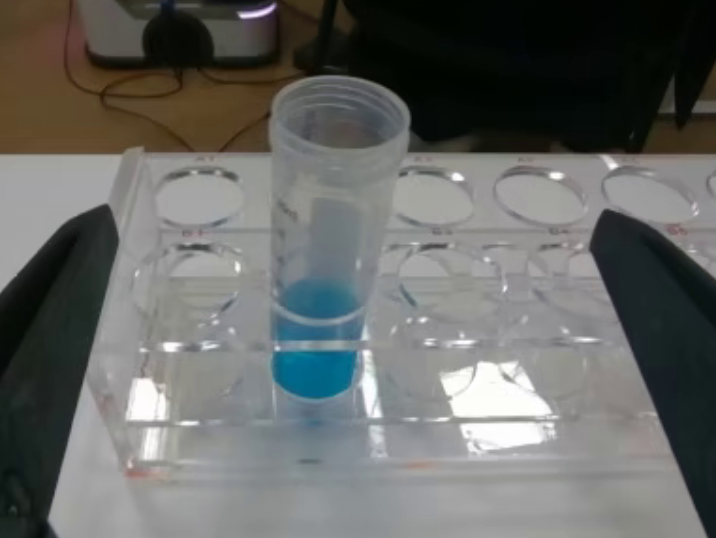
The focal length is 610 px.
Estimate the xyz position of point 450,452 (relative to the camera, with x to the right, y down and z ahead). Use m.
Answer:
(0.030, 0.061, 0.206)

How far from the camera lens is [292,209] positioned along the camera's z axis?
0.445 ft

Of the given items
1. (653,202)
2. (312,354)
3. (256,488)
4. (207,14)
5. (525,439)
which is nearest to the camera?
(312,354)

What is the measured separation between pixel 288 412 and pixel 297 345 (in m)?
0.058

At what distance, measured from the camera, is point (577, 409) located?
21.6 cm

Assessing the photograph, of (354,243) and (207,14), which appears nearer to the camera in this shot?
(354,243)

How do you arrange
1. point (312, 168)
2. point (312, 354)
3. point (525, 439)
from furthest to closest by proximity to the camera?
point (525, 439), point (312, 354), point (312, 168)

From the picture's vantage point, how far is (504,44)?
88.4cm

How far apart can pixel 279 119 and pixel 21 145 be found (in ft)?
5.167

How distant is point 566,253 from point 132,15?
169.2 cm

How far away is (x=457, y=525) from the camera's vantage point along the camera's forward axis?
0.626 ft

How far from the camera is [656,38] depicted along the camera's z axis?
844 mm

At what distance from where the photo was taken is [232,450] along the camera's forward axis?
198 millimetres

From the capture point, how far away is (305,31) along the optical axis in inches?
77.85

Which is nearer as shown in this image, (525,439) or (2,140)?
(525,439)

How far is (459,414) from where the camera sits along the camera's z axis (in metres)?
0.211

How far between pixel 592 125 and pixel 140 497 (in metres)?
0.909

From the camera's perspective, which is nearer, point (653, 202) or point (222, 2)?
point (653, 202)

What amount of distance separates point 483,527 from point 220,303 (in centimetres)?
11.7

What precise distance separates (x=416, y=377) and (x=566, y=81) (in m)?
0.800

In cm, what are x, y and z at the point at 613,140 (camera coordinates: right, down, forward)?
(39.3, -20.0, 96.8)

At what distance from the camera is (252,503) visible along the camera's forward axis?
0.188m

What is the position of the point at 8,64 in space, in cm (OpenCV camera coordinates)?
(-103.7, -60.5, 169.5)
